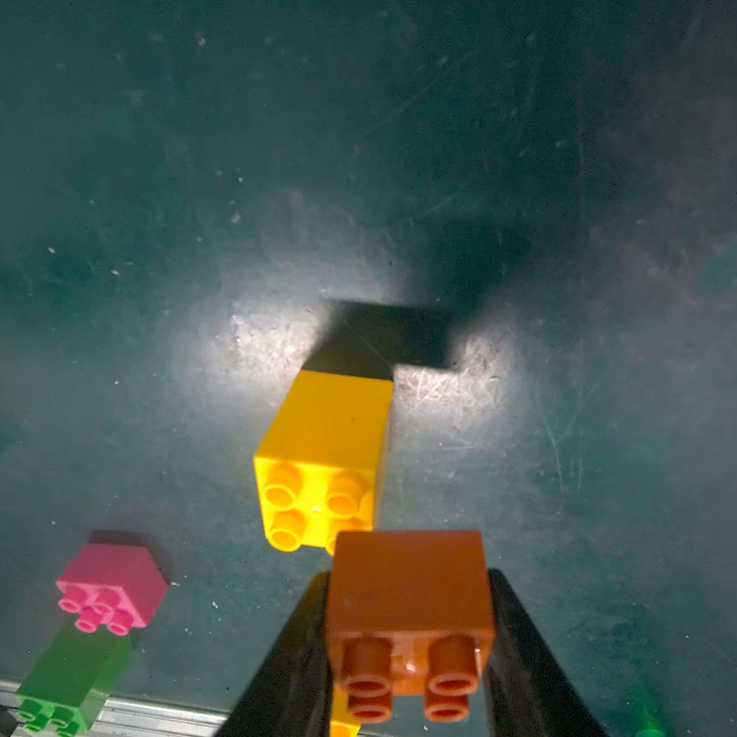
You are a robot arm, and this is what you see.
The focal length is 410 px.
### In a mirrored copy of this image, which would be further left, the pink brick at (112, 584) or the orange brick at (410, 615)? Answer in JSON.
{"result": "the orange brick"}

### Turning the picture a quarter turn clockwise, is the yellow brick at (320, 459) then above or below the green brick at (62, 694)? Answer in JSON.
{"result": "below"}

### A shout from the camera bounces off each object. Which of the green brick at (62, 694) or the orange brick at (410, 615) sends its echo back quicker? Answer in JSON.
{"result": "the orange brick"}

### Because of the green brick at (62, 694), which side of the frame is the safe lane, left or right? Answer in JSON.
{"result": "right"}

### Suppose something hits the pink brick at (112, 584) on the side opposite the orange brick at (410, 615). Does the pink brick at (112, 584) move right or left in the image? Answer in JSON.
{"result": "right"}

